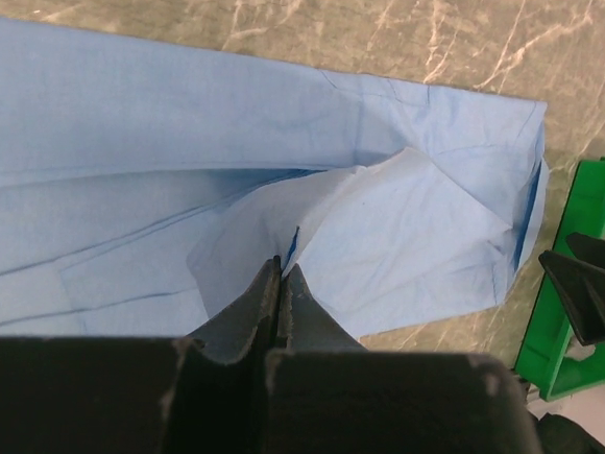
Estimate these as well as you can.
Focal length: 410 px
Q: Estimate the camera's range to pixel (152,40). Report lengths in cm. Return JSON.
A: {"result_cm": 27.0}
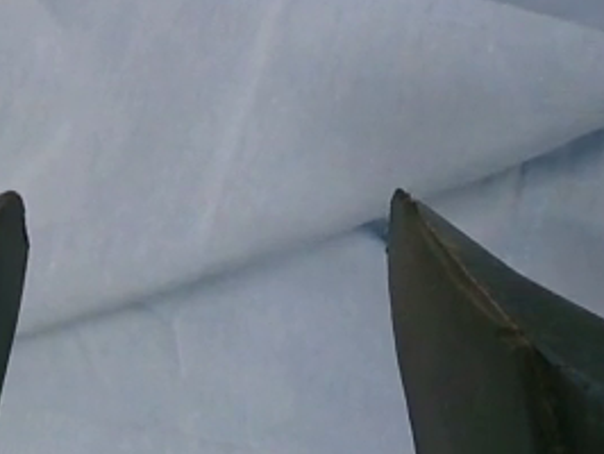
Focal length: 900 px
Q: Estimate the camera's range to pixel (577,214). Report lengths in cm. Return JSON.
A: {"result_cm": 21.8}
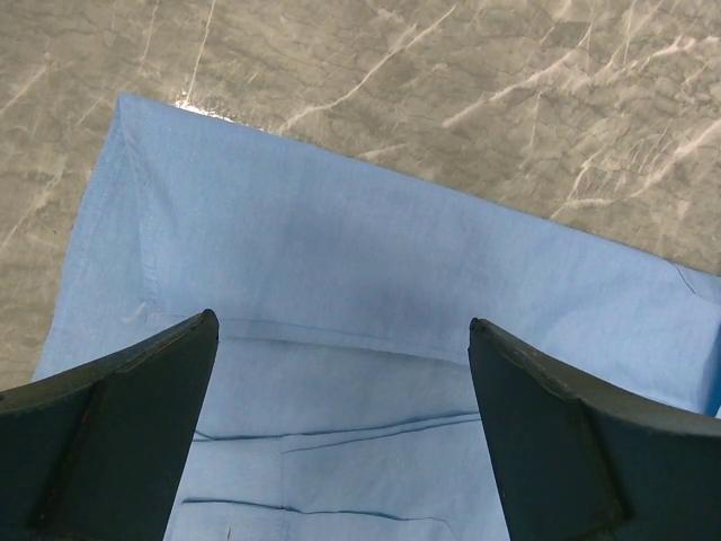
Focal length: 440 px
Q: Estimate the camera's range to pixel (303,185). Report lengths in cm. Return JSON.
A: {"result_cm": 21.6}
